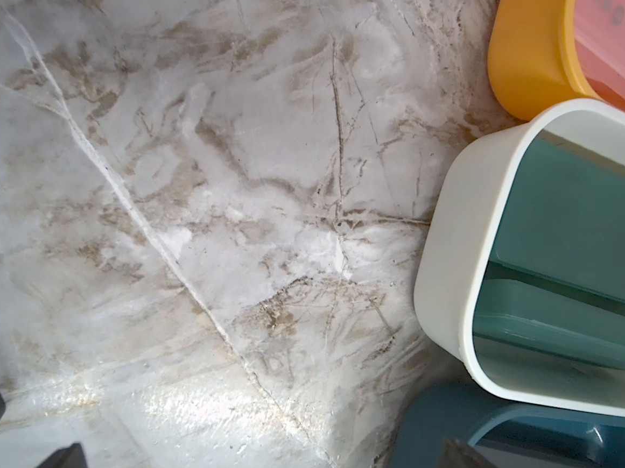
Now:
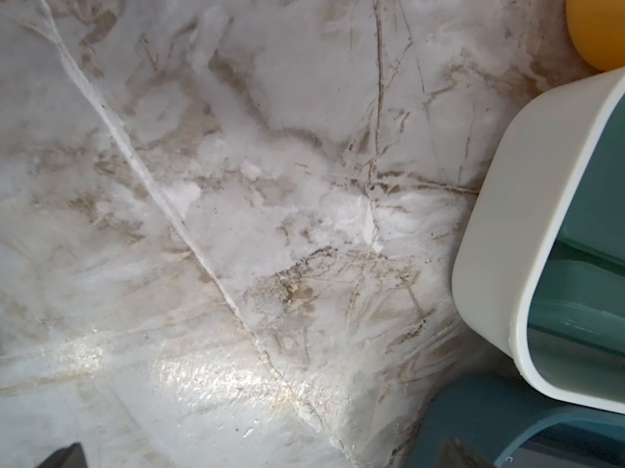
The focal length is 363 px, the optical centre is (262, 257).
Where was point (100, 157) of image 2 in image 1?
[105, 210]
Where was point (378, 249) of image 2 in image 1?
[348, 276]
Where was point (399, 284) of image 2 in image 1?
[369, 306]
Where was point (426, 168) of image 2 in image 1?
[384, 205]
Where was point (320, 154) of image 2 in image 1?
[293, 198]
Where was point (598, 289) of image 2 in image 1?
[526, 301]
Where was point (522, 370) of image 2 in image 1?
[473, 374]
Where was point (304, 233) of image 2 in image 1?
[283, 265]
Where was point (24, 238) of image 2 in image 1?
[38, 283]
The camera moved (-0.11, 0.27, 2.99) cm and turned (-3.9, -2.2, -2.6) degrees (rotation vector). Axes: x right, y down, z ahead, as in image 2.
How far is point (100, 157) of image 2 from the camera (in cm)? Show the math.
Match in image 1: (105, 210)
Lens distortion: small
Without the rotation = (105, 210) rotated by (3.9, 2.2, 2.6) degrees = (122, 179)
Disparity in x = 122 − 100 = 22 px
Pixels from centre = 122 − 262 = -140 px
Depth = (focal length × move right − pixels from centre × move ahead) / disparity = (363 × (-0.11) − (-140) × 2.99) / 22 = (-39.93 − (-418.6)) / 22 = 378.67 / 22 = 17.2 cm
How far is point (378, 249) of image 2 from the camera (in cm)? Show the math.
Match in image 1: (348, 276)
Lens distortion: small
Without the rotation = (348, 276) rotated by (3.9, 2.2, 2.6) degrees = (362, 256)
Disparity in x = 362 − 378 = -16 px
Pixels from centre = 362 − 262 = 100 px
Depth = (focal length × move right − pixels from centre × move ahead) / disparity = (363 × (-0.11) − 100 × 2.99) / (-16) = (-39.93 − 299) / (-16) = -338.93 / (-16) = 21.2 cm
